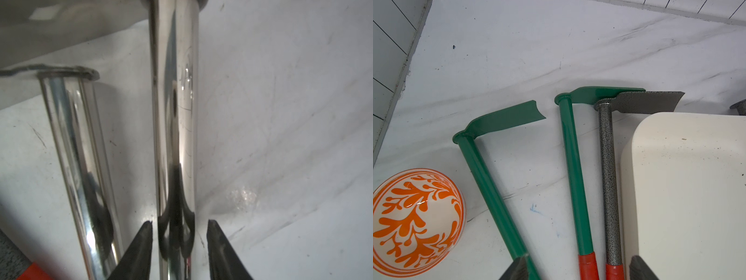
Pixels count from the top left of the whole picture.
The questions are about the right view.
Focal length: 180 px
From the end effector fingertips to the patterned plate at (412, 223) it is 259 mm.
